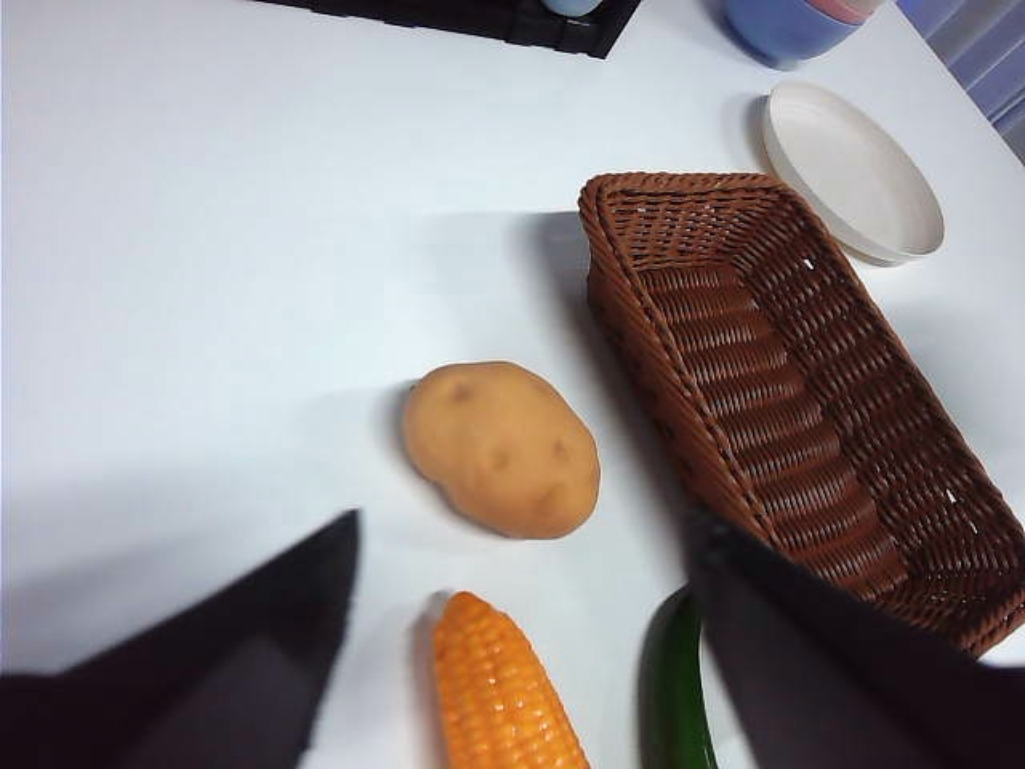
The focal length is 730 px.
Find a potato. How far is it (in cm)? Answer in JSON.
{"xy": [500, 447], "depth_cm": 29.1}
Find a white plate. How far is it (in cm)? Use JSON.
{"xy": [849, 169], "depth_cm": 69.3}
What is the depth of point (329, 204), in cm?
39.7
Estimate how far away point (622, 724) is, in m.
0.317
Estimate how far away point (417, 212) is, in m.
0.423
